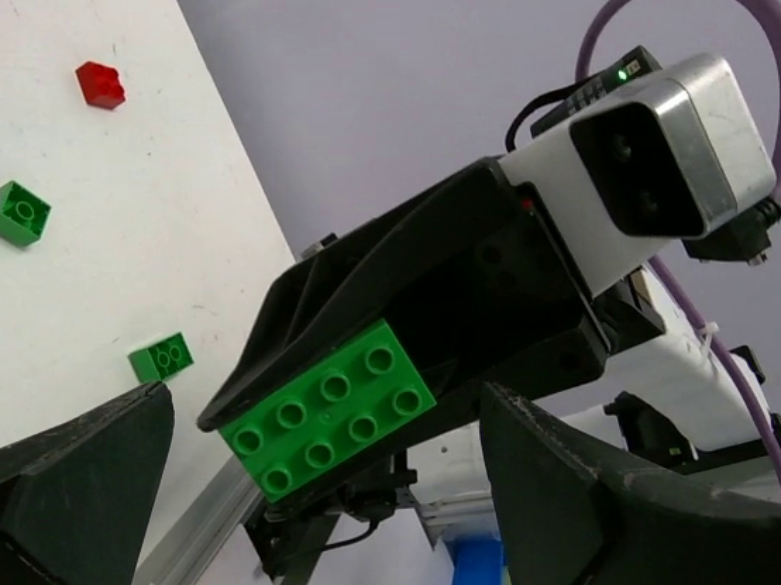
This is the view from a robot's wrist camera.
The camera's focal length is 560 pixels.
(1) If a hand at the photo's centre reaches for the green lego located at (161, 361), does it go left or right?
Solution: left
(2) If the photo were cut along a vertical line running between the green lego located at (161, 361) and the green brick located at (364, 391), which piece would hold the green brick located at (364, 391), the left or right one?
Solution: right
